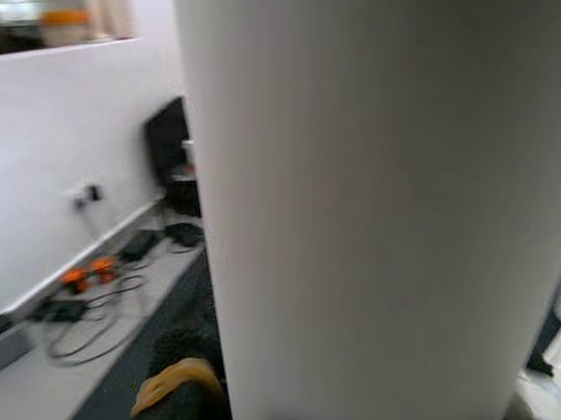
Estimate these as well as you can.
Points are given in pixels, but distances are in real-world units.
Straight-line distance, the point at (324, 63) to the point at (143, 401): 0.074 m.
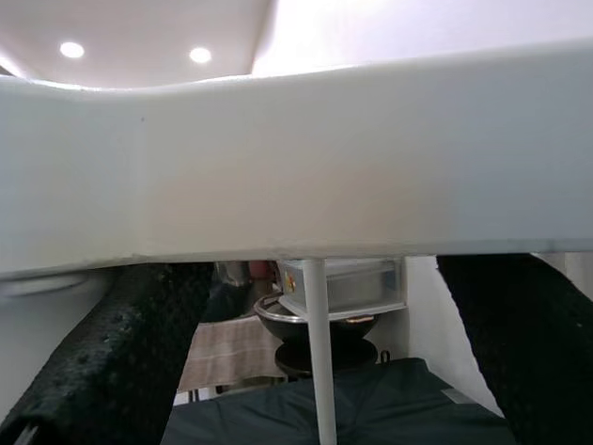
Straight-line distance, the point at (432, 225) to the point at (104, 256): 0.059 m.
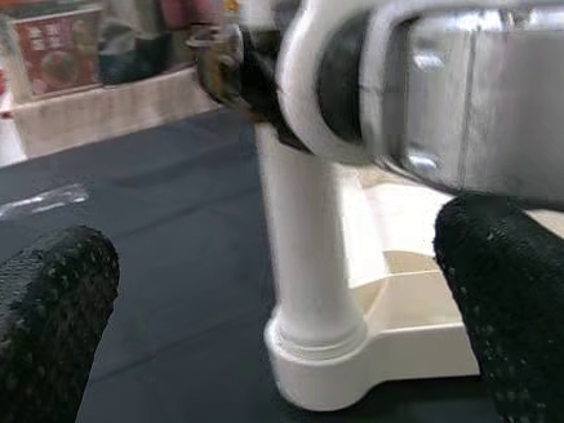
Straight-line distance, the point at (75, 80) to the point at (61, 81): 0.033 m.
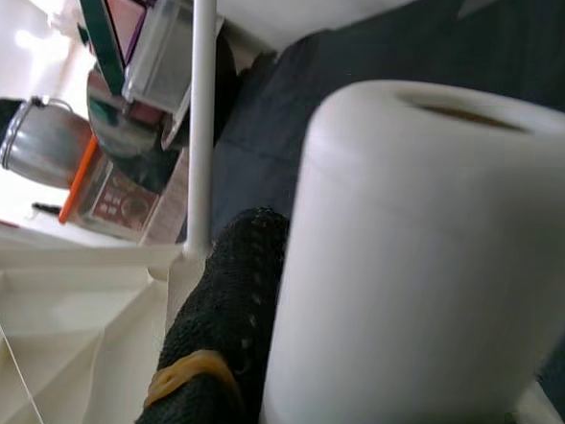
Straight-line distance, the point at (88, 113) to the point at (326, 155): 1.310 m.
